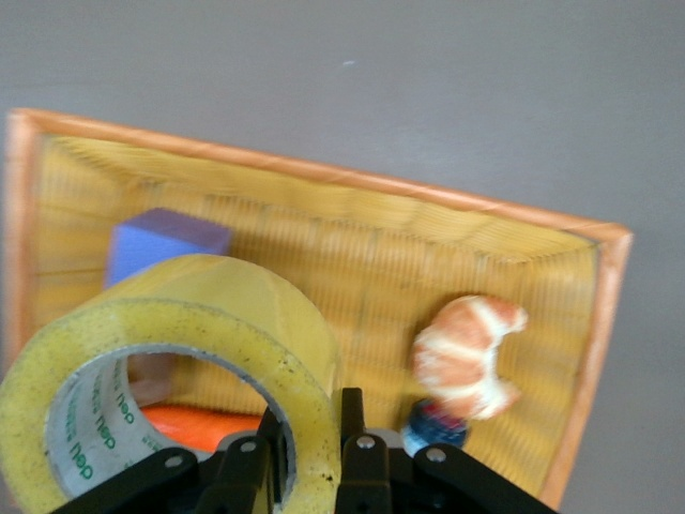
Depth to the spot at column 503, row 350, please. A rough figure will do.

0.33 m.

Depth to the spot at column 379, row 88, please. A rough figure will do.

0.31 m.

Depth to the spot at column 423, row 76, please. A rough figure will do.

0.31 m.

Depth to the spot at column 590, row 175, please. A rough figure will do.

0.32 m.

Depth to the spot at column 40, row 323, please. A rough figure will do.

0.28 m.

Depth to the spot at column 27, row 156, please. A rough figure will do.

0.25 m.

